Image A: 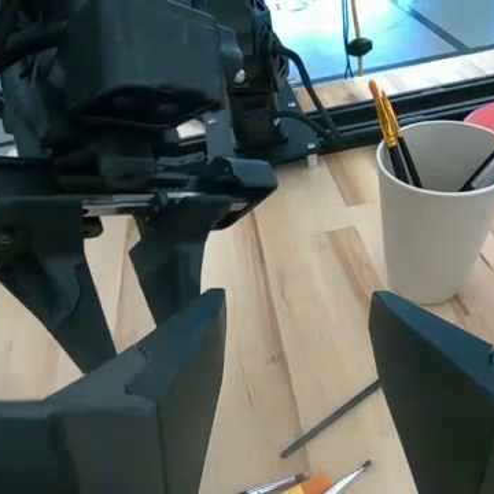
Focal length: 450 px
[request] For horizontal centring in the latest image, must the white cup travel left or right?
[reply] left
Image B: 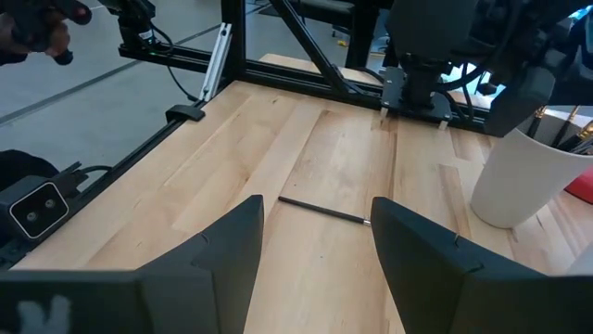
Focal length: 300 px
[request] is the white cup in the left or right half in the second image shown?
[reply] right
